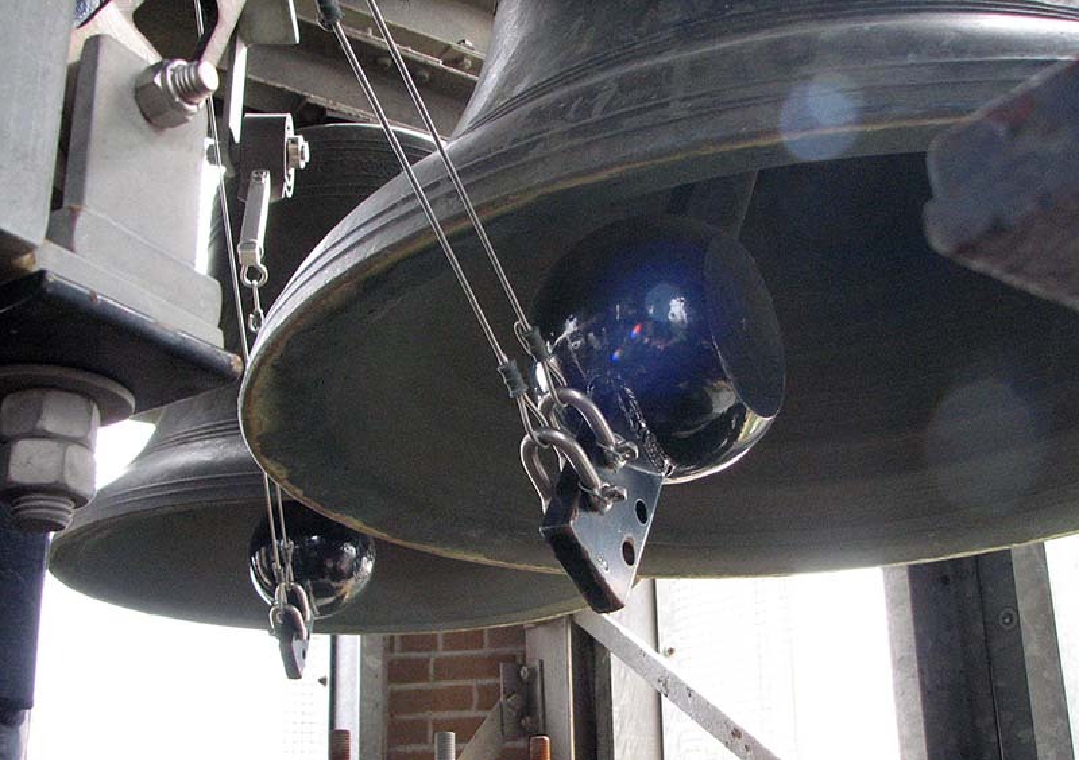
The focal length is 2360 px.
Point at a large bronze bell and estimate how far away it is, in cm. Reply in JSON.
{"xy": [220, 484], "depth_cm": 286.9}
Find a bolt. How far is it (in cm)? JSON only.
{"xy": [174, 90], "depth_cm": 193.0}
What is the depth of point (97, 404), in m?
1.921
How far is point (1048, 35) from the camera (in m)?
1.962
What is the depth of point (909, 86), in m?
1.886
